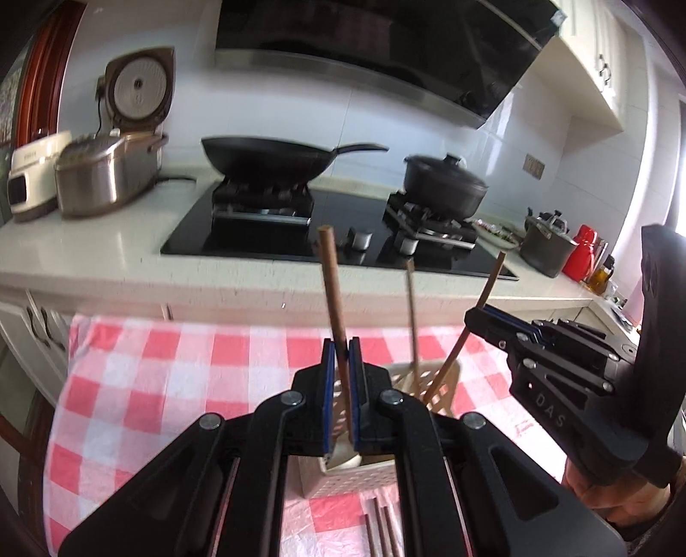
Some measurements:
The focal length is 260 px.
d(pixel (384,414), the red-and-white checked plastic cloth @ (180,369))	33.7 cm
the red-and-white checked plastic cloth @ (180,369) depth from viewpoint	30.4 cm
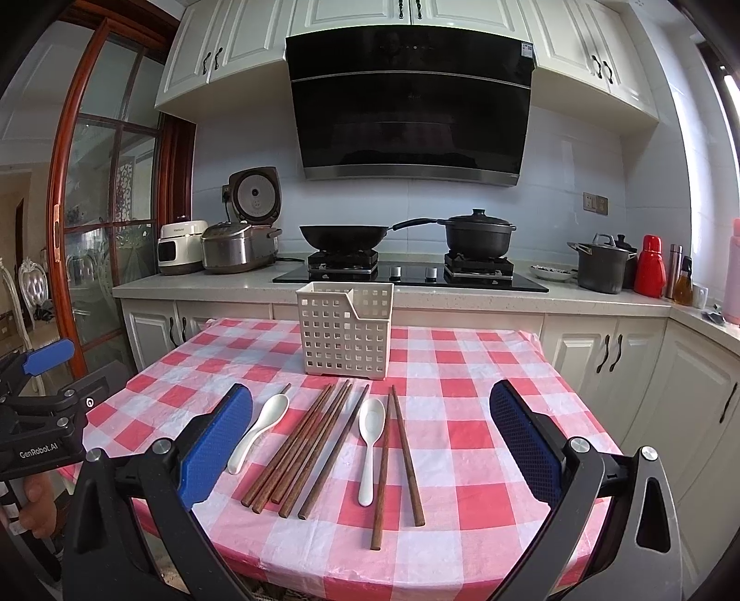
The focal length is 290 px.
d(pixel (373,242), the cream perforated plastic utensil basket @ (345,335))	54.9 cm
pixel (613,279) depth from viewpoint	69.5 cm
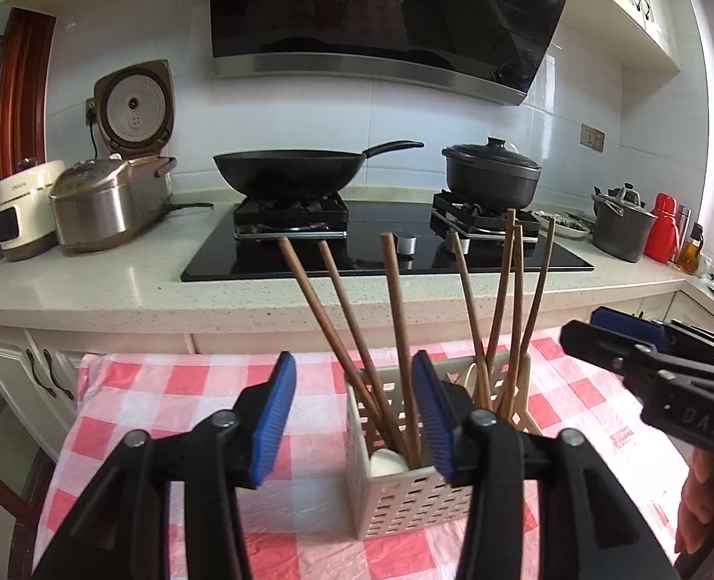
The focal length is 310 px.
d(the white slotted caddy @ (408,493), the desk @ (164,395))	32.8 cm
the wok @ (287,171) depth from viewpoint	47.7 cm
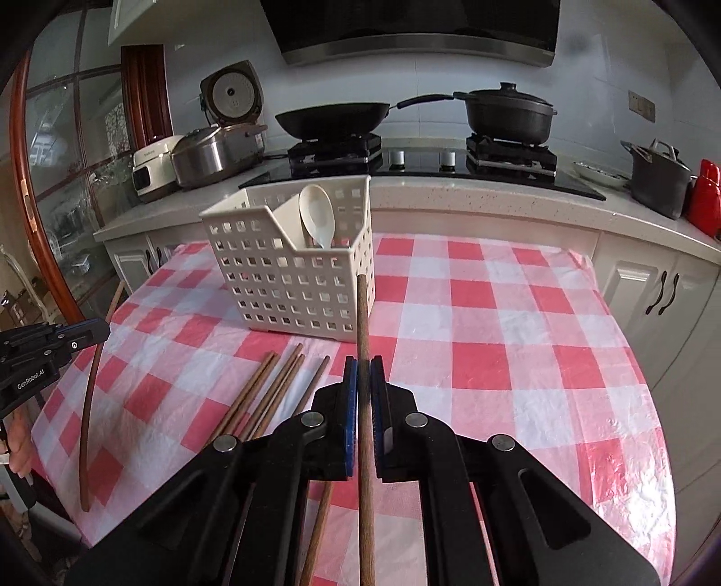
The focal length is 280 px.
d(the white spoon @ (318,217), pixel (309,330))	11.8 cm
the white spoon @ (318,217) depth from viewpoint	27.9 cm
